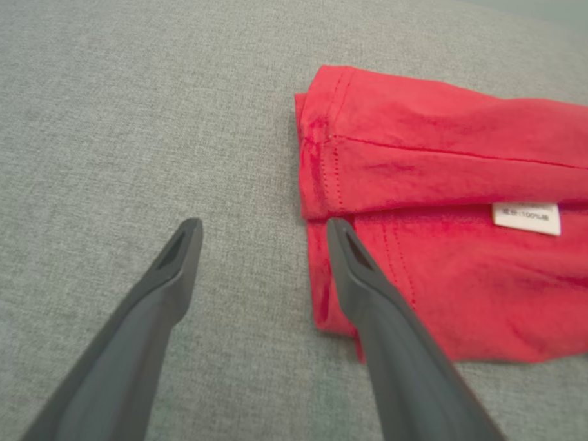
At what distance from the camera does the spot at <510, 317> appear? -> Roughly 119 mm.
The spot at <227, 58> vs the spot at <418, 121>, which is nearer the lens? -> The spot at <418, 121>.
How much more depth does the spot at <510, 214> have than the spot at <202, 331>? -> Roughly 33 mm.
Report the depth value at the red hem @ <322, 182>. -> Roughly 125 mm.
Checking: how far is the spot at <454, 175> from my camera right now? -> Roughly 130 mm.
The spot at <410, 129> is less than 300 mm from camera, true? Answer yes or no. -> Yes.
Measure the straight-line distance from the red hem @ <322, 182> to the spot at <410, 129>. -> Roughly 45 mm.
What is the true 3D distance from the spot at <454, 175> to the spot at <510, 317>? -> Roughly 55 mm.
